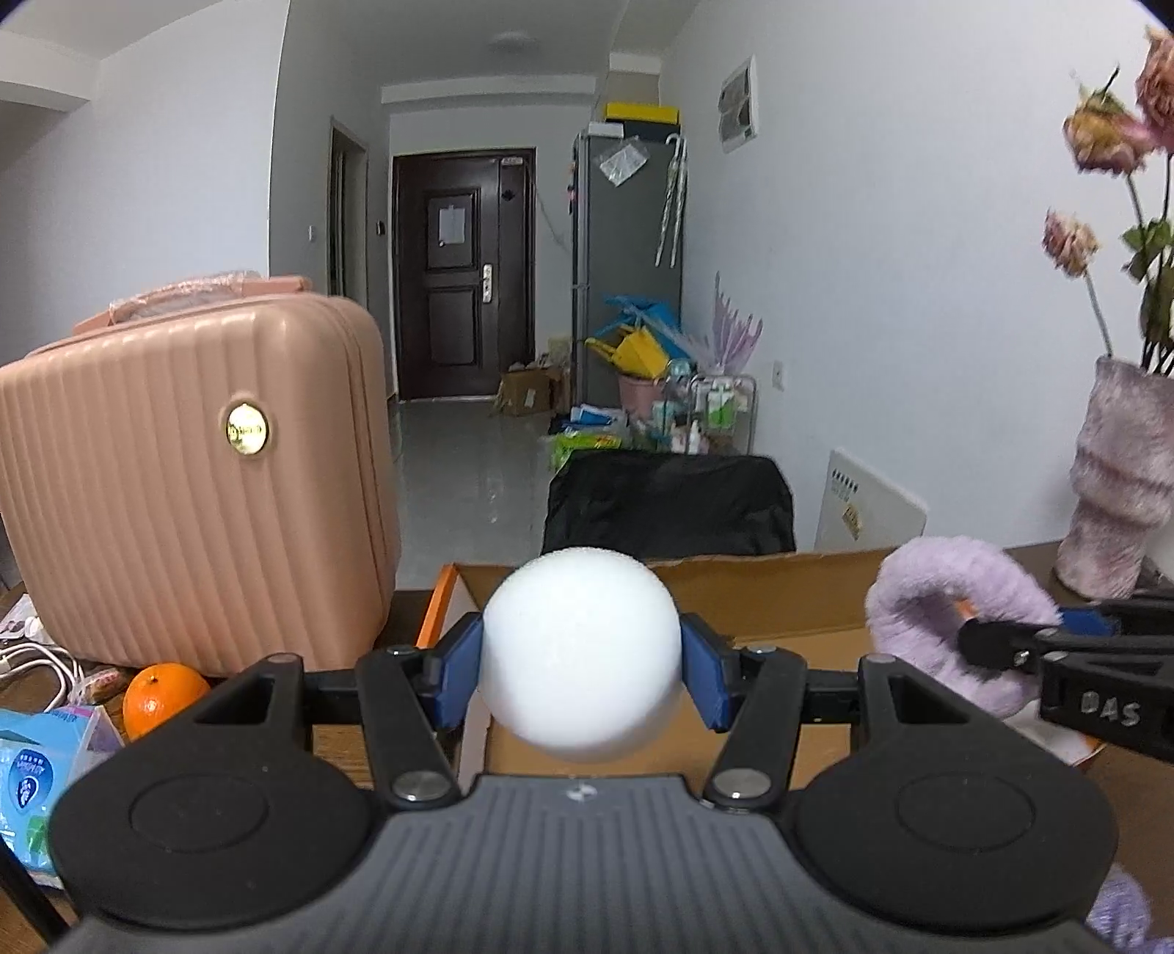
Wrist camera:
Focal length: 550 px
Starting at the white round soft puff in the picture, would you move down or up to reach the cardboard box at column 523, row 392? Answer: up
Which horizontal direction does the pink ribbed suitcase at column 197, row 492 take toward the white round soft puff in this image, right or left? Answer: right
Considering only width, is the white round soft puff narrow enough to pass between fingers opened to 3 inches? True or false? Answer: true
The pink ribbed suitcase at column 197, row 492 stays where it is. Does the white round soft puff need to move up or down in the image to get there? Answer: up
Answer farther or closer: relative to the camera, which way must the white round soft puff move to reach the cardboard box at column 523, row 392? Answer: farther
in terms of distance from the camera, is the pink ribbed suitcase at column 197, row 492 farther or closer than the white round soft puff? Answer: farther
